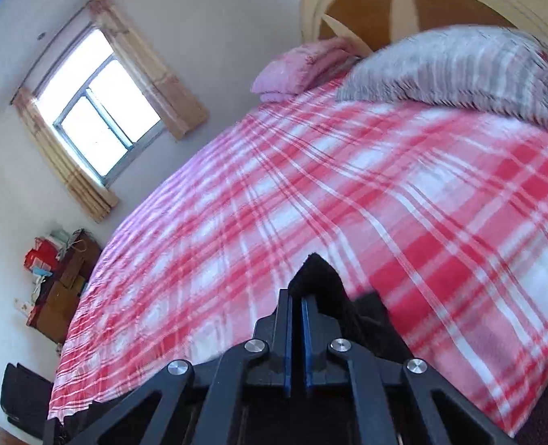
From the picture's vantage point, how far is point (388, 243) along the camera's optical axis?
0.704ft

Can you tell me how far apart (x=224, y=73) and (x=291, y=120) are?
1.649 meters

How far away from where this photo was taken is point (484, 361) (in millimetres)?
91

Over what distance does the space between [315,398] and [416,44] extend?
25.69 inches

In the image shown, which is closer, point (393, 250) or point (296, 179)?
point (393, 250)

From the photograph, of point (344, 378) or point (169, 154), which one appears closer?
point (344, 378)

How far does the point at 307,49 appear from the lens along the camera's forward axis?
959 mm

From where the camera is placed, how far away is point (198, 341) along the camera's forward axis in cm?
29.9

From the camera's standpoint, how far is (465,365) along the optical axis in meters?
0.100

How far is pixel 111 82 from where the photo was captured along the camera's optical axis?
5.850ft

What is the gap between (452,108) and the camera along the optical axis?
1.066 ft

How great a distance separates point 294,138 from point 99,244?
9.232 ft

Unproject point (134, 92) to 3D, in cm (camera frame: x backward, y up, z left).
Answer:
(-190.8, 126.0, 138.1)

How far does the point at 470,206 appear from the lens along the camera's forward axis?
0.557 feet

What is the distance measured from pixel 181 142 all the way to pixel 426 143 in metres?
2.296

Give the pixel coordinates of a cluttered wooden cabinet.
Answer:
[63, 279]

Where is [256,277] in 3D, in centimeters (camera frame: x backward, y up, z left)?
(-32.0, -7.1, 2.3)

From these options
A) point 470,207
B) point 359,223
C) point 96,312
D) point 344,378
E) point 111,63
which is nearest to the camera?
point 344,378
